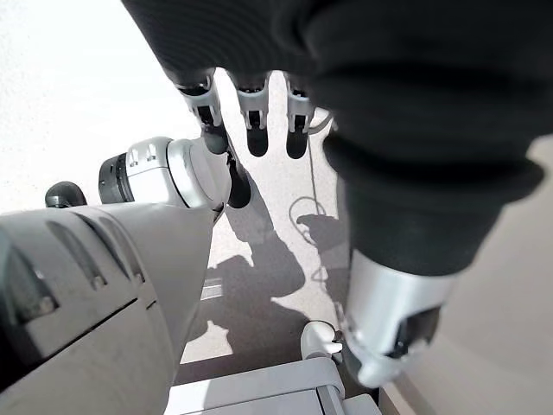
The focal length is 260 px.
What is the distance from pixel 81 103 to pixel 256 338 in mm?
700

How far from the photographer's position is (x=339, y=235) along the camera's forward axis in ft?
2.328

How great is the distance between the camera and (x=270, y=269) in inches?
28.08

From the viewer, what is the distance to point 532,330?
1.192 feet

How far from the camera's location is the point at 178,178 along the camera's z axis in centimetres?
24.9

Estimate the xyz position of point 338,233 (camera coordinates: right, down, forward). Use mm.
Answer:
(183, 16, 709)

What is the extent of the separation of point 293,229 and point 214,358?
0.424 metres

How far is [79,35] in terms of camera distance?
0.545 m

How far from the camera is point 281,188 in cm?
67.4

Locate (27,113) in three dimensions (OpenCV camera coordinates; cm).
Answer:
(-51.3, -24.1, 57.0)

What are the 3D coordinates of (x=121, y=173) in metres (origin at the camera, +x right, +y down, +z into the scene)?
(-0.135, -0.050, 0.244)

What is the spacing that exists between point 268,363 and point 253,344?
75 mm

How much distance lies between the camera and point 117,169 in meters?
0.245

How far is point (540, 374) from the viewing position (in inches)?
14.02

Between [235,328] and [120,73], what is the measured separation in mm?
661

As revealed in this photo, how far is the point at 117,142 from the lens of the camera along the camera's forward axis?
0.595m

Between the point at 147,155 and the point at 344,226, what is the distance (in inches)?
22.01

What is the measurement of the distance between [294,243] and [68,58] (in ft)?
2.076
